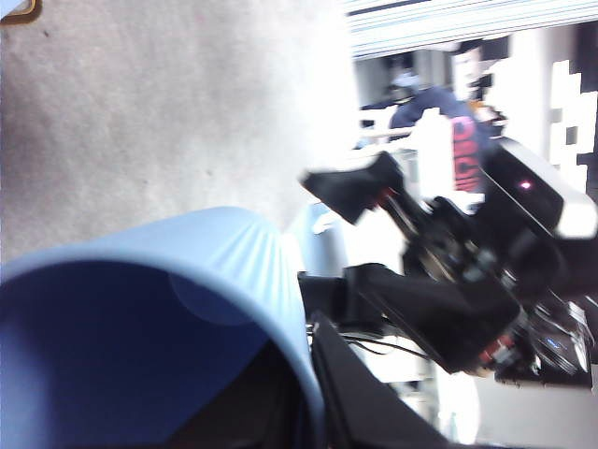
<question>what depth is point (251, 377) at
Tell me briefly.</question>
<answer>8.7 centimeters or so.</answer>
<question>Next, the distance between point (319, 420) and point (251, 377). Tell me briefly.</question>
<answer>approx 1.6 centimeters</answer>
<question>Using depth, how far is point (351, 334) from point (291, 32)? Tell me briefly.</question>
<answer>Looks like 38.4 centimeters.</answer>
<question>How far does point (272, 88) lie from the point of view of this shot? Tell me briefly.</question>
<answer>Point (272, 88) sits about 50.0 centimeters away.</answer>
